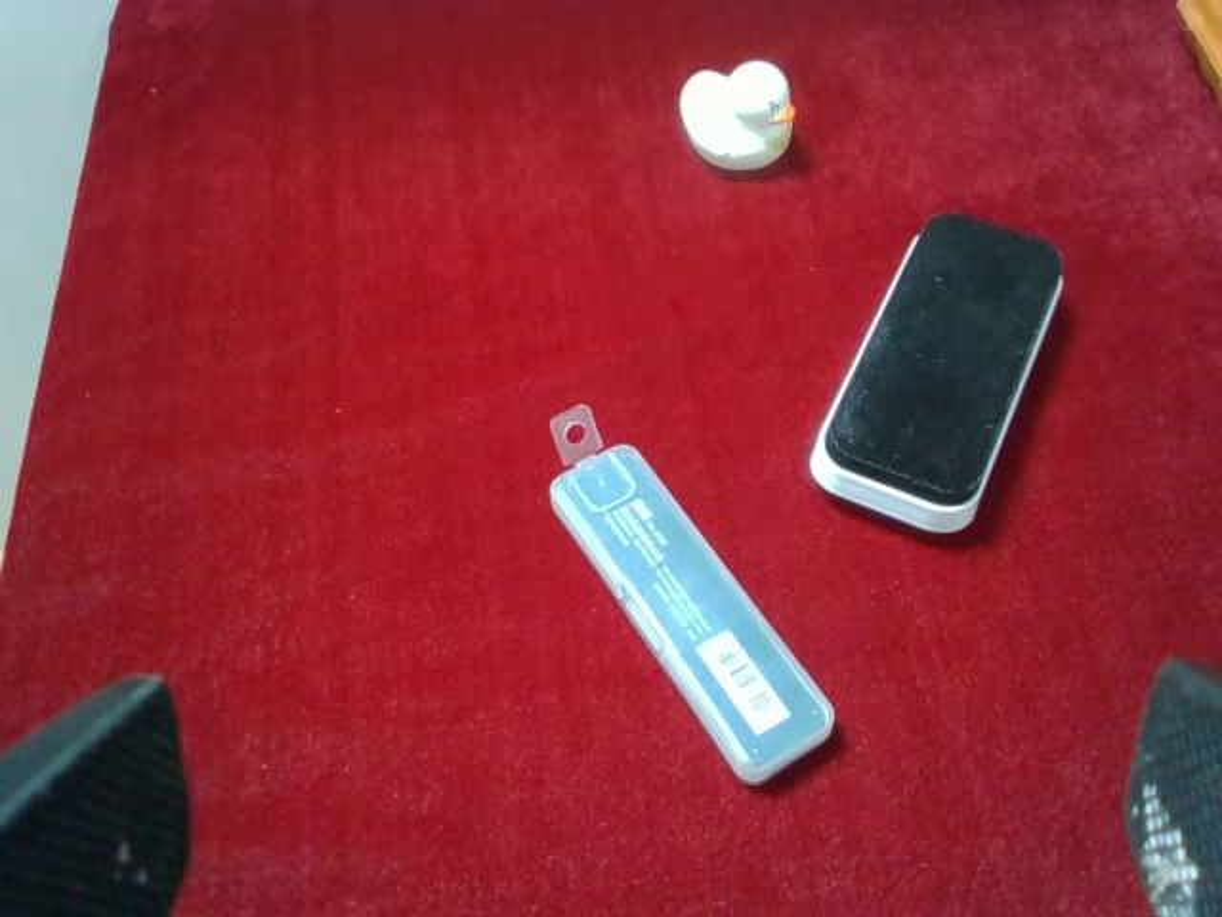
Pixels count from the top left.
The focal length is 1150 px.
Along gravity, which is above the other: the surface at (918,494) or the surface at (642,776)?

surface at (918,494)

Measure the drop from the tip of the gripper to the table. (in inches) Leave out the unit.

9.7

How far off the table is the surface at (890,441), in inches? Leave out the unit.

1.2

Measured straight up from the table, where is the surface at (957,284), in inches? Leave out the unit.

1.2

